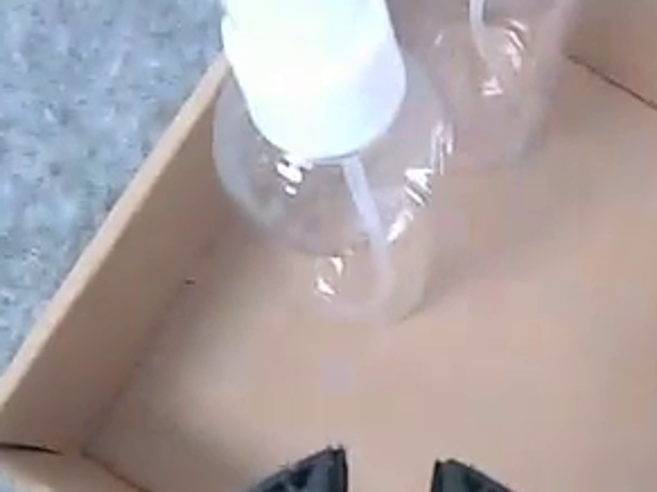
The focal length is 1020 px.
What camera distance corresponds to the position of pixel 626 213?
26.4 cm

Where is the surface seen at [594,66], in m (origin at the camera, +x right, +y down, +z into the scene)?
(0.072, -0.049, 0.272)

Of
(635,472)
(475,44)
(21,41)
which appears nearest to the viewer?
(475,44)

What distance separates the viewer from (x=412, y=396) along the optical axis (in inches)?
10.05

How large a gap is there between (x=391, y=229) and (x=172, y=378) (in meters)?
0.097

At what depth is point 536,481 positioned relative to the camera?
0.810 feet

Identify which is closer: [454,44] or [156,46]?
[454,44]

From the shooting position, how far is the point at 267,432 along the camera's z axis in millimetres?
255

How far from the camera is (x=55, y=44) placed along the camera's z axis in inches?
11.39

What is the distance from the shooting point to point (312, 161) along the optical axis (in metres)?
0.160

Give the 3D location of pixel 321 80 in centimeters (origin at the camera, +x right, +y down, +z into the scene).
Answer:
(-0.1, -2.3, 14.4)

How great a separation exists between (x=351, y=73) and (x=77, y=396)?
0.121m

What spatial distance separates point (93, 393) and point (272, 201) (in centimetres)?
9.6

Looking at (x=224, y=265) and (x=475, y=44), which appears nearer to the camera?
(x=475, y=44)

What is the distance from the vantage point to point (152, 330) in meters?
0.257

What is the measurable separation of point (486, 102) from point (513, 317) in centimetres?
6.3

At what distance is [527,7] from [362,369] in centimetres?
10.7

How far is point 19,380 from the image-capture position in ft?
0.679

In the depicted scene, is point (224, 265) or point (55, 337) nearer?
point (55, 337)

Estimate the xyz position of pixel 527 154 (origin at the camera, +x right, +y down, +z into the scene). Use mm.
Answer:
(53, -25, 271)

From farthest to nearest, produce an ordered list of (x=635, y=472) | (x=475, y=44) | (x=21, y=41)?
1. (x=21, y=41)
2. (x=635, y=472)
3. (x=475, y=44)

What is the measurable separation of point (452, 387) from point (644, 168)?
0.079 metres

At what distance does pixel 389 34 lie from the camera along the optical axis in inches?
5.93
